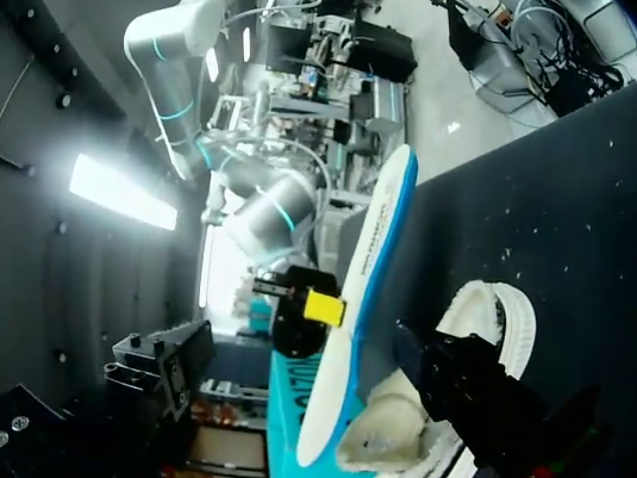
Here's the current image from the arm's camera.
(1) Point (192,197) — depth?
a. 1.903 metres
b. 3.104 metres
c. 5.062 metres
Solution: c. 5.062 metres
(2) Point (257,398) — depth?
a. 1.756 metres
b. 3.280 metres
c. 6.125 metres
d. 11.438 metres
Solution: b. 3.280 metres
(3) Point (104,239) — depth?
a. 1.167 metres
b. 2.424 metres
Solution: b. 2.424 metres
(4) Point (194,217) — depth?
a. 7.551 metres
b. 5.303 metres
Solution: b. 5.303 metres
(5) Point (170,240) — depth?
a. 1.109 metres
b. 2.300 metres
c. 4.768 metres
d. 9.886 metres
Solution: c. 4.768 metres
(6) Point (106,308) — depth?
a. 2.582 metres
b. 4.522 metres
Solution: a. 2.582 metres
